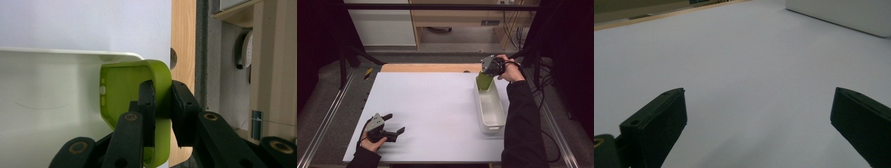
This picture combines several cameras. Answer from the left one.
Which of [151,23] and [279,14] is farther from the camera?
[279,14]

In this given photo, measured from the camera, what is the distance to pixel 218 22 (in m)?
1.430

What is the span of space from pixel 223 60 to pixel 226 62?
4.9cm

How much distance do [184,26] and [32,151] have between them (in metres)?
0.351

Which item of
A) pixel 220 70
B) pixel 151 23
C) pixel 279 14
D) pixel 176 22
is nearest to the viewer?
pixel 151 23

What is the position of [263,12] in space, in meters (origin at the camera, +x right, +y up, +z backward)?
(0.808, 0.504, -1.063)

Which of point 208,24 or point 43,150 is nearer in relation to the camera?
point 43,150

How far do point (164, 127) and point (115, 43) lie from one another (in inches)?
7.19

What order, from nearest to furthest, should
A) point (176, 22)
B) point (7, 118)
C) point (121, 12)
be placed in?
point (7, 118), point (121, 12), point (176, 22)

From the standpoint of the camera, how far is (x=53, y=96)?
0.197 metres

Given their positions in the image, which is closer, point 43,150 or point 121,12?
point 43,150

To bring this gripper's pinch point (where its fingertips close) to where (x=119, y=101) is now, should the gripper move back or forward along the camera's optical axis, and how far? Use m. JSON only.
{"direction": "forward", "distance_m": 0.073}

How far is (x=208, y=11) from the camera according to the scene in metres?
1.341

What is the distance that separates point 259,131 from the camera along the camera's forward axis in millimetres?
1063

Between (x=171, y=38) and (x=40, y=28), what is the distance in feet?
0.769

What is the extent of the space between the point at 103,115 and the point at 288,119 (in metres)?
1.207

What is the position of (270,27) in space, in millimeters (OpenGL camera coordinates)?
(833, 383, -1028)

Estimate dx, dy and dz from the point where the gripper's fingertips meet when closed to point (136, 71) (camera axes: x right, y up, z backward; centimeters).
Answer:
(-2.0, 1.9, -3.6)

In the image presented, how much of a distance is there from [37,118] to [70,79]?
0.060m

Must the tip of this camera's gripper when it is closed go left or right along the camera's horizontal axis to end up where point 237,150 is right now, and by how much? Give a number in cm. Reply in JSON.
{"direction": "right", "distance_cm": 2.1}

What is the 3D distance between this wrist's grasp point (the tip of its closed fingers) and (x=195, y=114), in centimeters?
4.1

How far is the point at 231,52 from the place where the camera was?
61.69 inches

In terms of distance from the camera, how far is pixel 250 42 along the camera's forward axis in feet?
5.020

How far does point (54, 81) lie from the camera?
0.643ft

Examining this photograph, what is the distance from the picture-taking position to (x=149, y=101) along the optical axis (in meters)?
0.078

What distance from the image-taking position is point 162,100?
94mm

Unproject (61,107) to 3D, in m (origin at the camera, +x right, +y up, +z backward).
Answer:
(-0.116, -0.032, -0.203)
